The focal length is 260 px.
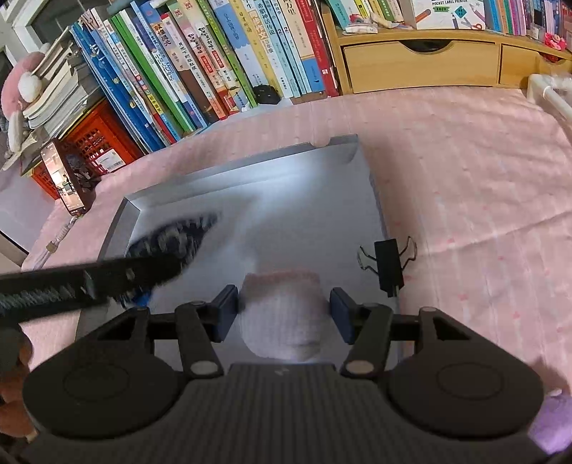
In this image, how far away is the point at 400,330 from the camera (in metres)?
0.081

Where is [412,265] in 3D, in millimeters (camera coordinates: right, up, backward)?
(98, -29, -184)

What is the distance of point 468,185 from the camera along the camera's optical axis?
20.1 centimetres

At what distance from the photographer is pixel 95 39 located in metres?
0.248

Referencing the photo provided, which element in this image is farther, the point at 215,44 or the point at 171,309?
the point at 215,44

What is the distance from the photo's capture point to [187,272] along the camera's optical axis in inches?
9.57

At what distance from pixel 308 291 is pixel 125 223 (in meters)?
0.282

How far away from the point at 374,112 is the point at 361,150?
11.0cm

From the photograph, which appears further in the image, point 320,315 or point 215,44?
point 215,44

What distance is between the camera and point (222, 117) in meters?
0.418

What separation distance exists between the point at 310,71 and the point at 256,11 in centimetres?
12.5

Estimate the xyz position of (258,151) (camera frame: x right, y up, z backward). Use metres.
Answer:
(-0.030, 0.094, -0.322)

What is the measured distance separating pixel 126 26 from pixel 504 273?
1.765 ft

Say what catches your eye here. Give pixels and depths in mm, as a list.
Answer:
- pink cloth [465, 171]: 209 mm
- black binder clip [388, 264]: 155 mm

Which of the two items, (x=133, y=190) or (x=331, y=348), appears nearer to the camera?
(x=331, y=348)

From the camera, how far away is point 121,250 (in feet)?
0.946

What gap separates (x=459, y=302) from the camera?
0.155 metres

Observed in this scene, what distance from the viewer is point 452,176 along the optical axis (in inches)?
8.34
